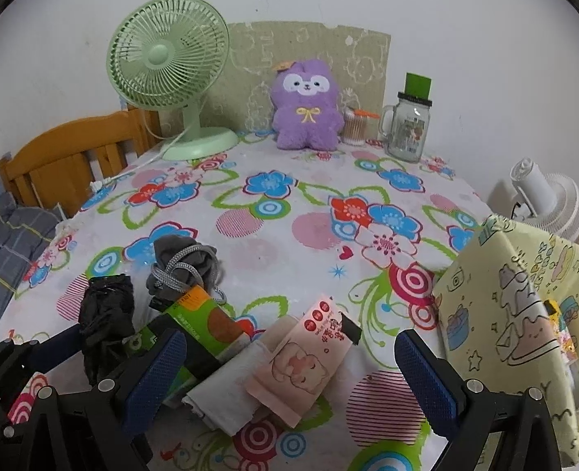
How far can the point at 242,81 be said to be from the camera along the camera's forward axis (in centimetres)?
51.3

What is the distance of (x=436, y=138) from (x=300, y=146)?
391 mm

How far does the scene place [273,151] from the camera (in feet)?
1.535

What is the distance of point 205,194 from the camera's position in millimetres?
333

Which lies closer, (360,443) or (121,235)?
(360,443)

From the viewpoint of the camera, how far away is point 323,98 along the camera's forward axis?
440mm

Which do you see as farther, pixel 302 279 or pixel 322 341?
pixel 302 279

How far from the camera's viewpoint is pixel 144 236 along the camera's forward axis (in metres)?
0.261

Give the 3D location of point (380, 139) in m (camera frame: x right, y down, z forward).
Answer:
(0.222, -0.241, 0.565)

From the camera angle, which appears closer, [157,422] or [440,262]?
[157,422]

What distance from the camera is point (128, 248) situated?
243 mm

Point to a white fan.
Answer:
[546, 200]

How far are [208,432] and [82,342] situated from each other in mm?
101

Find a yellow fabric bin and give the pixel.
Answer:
(517,315)

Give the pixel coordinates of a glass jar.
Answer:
(409, 130)

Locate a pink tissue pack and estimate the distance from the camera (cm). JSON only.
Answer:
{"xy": [312, 356], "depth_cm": 14.5}

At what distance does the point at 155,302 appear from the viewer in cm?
16.8

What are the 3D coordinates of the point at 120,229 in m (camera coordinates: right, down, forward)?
(-0.215, -0.013, 0.271)

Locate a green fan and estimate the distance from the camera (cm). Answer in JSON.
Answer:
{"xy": [169, 60], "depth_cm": 29.1}

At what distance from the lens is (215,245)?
0.817ft

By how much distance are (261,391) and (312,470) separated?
60mm

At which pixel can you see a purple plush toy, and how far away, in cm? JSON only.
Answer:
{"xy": [306, 106], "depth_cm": 43.6}

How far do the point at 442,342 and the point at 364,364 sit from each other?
74 millimetres
